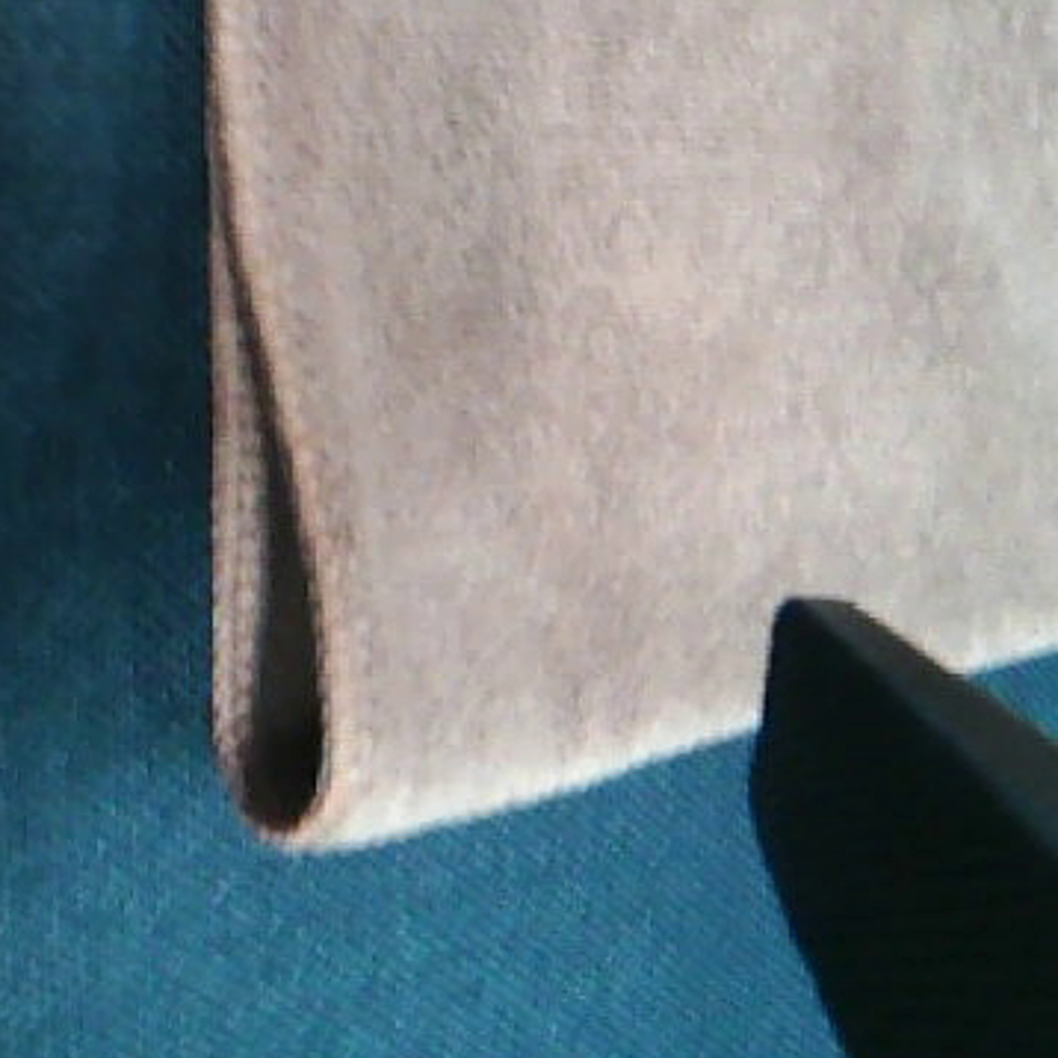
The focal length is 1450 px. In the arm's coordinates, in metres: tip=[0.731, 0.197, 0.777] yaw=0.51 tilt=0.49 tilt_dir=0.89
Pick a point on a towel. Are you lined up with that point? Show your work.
Towel: at (743, 78)
Spot straight below the gripper: (155, 566)
Gap right in the image: about 0.075 m
Gap up in the image: about 0.051 m
Image right, in the arm's axes = (cos(yaw), sin(yaw)) = (cos(0.51), sin(0.51)) = (0.873, 0.488)
Image up, in the arm's axes = (-sin(yaw), cos(yaw)) = (-0.488, 0.873)
Move = gap right * image right + gap up * image up = 0.075 * (0.873, 0.488) + 0.051 * (-0.488, 0.873) = (0.041, 0.081) m
Target = tip + move = (0.731, 0.197) + (0.041, 0.081) = (0.772, 0.278) m
Length of the move = sqrt(0.041^2 + 0.081^2) = 0.091 m
Lined up (within 0.02 m)? 0.091 >= 0.02, so no
